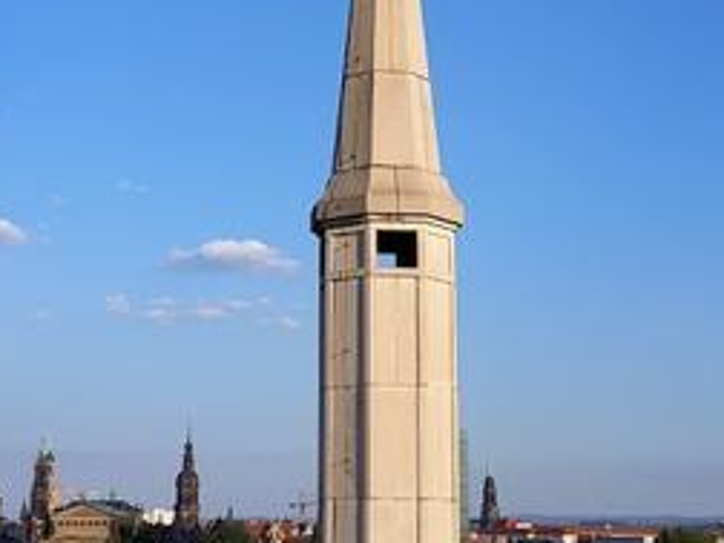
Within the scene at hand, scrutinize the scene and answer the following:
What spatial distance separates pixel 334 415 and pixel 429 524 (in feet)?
6.18

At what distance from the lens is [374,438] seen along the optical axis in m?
20.8

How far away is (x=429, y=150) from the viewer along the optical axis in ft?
72.3

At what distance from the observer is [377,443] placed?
20.8m

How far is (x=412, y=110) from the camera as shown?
22014mm

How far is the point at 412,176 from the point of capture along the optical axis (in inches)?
851

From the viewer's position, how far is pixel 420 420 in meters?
21.0

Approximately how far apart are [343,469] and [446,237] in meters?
3.47

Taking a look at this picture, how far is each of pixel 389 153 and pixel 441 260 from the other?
5.33 ft

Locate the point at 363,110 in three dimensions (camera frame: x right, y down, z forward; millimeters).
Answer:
(17, -2252, 22024)

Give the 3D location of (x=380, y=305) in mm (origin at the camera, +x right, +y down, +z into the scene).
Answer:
(243, 452, 21147)

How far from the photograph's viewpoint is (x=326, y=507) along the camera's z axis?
2105 centimetres

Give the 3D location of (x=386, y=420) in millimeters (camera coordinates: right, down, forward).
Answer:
(313, 1946, 20881)

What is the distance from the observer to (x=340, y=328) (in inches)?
840

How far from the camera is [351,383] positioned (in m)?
21.1
